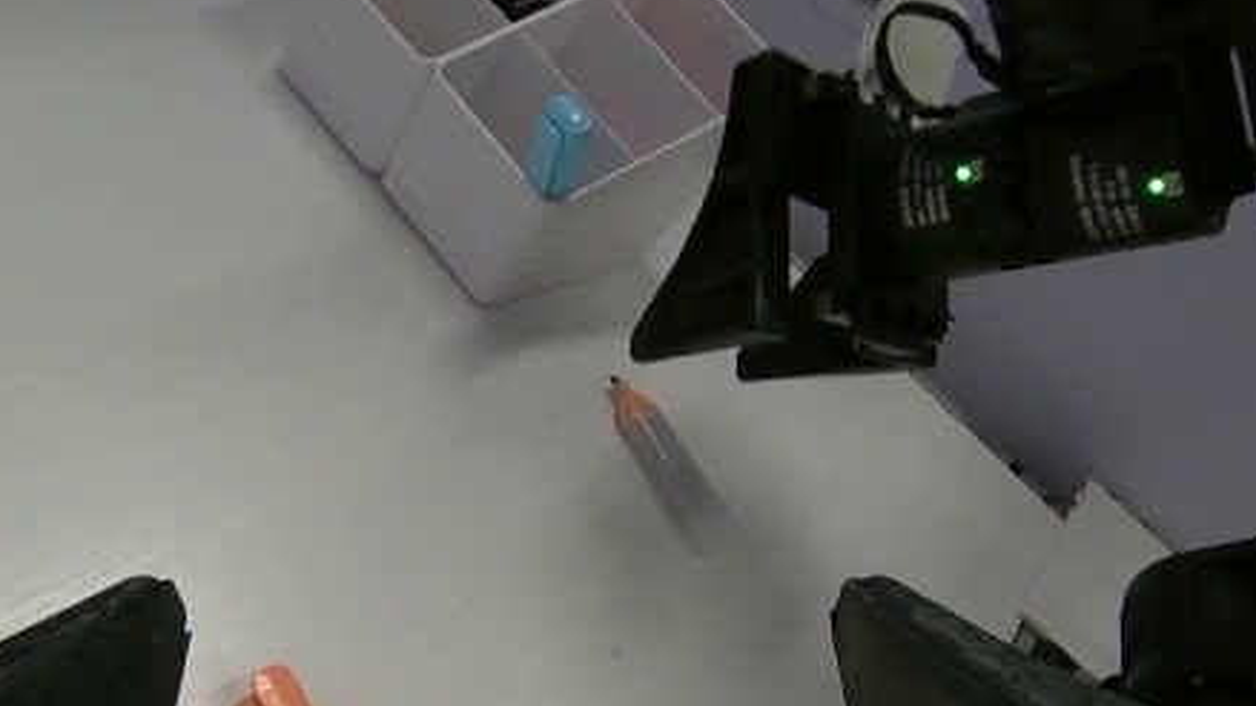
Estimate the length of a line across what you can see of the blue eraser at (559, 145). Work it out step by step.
Physical size: about 4.3 cm
Opposite edges: (544, 193), (576, 97)
Size in pixels = sqrt((576 - 544)^2 + (193 - 97)^2) = 101 px
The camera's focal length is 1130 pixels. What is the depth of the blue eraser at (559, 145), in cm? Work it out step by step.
Distance from the camera = focal length * physical size / size in pixels = 1130 * 4.3 / 101 = 48.1 cm
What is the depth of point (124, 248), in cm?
45.6
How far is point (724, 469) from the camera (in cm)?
56.4
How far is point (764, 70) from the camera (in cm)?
39.3
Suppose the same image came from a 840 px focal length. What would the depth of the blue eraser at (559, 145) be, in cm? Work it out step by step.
Distance from the camera = focal length * physical size / size in pixels = 840 * 4.3 / 101 = 35.8 cm
